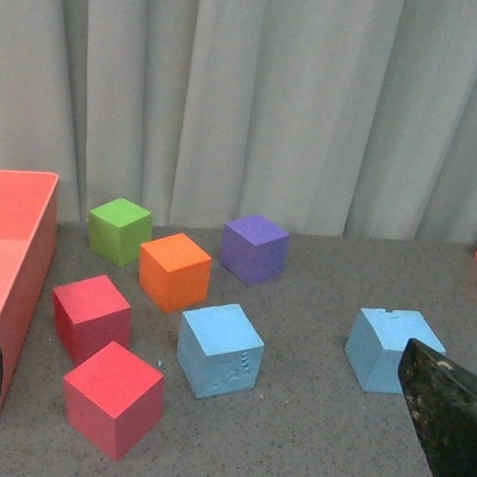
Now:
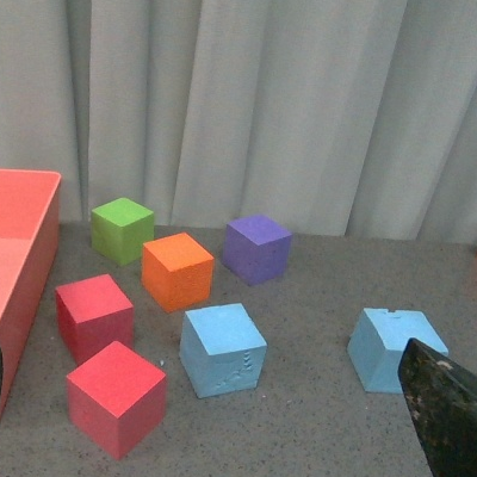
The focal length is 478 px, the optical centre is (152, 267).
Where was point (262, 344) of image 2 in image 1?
[260, 344]
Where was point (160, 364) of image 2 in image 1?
[158, 364]
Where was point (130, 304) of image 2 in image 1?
[128, 305]
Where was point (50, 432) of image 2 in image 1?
[48, 433]
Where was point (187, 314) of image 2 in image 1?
[185, 314]
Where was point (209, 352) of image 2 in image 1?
[206, 352]
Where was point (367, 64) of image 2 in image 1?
[364, 65]
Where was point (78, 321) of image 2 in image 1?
[75, 322]
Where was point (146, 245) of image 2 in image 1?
[143, 245]
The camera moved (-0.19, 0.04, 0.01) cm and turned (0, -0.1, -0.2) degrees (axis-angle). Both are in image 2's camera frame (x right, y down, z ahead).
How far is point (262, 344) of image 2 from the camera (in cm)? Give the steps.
Same point in image 1: (260, 344)
Lens distortion: small
Without the rotation = (260, 344) rotated by (0, 0.1, 0.2) degrees = (261, 344)
Shift in x = 261 - 262 = -1 px, too small to triangulate
Depth ~ 43.0 cm
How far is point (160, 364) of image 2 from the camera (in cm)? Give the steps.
Same point in image 1: (158, 364)
Lens distortion: small
Without the rotation = (158, 364) rotated by (0, 0.1, 0.2) degrees = (158, 364)
Shift in x = 158 - 160 = -2 px, too small to triangulate
Depth ~ 48.1 cm
